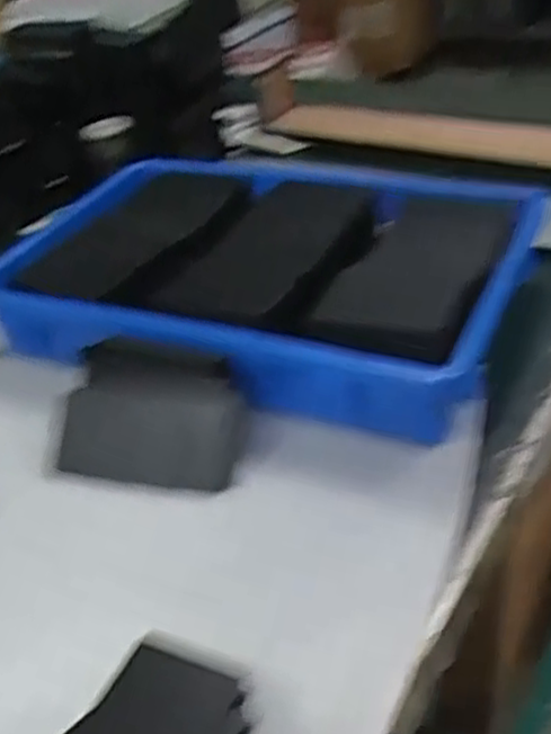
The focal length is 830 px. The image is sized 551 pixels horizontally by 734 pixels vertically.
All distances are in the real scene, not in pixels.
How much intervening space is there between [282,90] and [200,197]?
0.25 m

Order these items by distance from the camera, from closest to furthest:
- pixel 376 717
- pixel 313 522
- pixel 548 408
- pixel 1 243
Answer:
1. pixel 376 717
2. pixel 313 522
3. pixel 548 408
4. pixel 1 243

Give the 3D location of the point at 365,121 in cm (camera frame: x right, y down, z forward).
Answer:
(9.1, -24.8, 84.7)

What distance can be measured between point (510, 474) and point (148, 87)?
1.830 ft

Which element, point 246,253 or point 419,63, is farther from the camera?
point 419,63

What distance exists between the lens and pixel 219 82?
0.87 metres

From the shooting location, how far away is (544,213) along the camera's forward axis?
0.62 m

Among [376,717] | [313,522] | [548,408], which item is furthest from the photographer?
[548,408]

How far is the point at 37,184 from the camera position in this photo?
807 mm

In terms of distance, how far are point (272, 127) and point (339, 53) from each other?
24.4 centimetres

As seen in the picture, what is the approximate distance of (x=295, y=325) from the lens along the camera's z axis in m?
0.52

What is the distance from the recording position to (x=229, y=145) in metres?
0.88

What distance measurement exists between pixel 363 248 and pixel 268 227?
76mm

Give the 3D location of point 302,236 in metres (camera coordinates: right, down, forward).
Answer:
(0.021, -0.101, 0.650)

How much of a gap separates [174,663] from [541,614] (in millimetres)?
828

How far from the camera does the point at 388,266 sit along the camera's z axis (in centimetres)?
56.7

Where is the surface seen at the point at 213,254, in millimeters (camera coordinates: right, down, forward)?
(-48, -87, 648)

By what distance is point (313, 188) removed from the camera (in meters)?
0.65

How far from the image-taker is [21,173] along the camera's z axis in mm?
793

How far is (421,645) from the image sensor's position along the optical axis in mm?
401

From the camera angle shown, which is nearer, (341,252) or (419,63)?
(341,252)

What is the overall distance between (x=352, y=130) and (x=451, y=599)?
1.844ft
